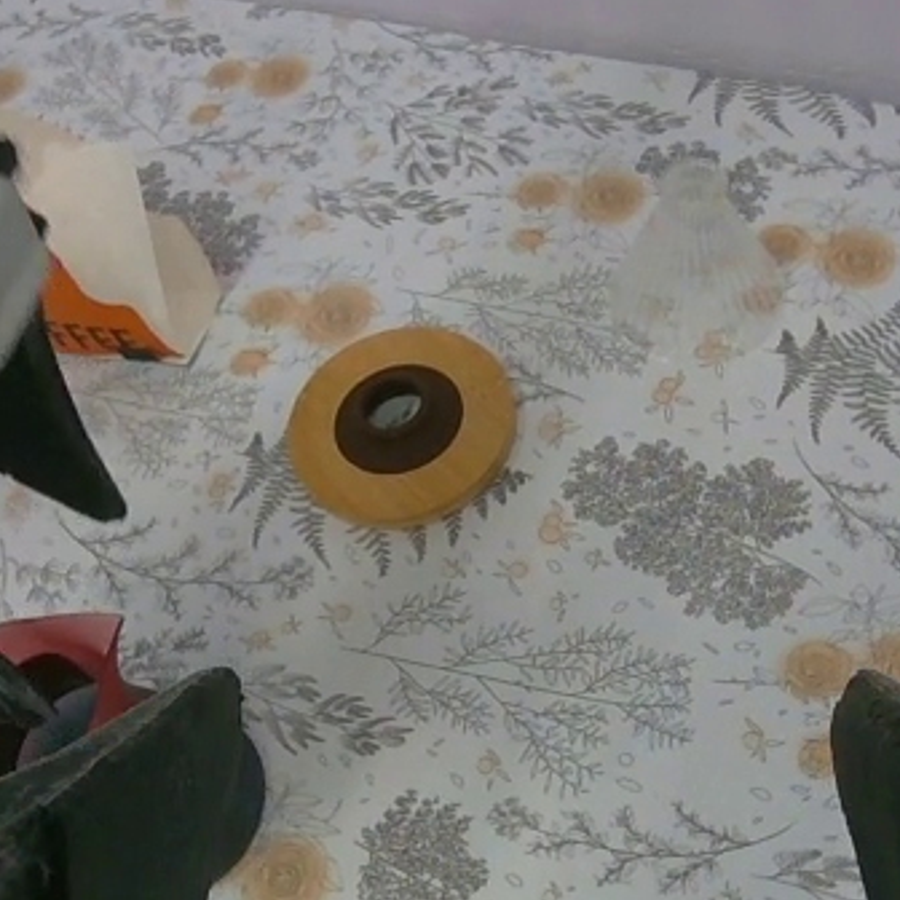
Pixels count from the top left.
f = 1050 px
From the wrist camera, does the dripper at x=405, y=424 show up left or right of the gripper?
left
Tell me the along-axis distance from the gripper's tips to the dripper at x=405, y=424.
0.319 m
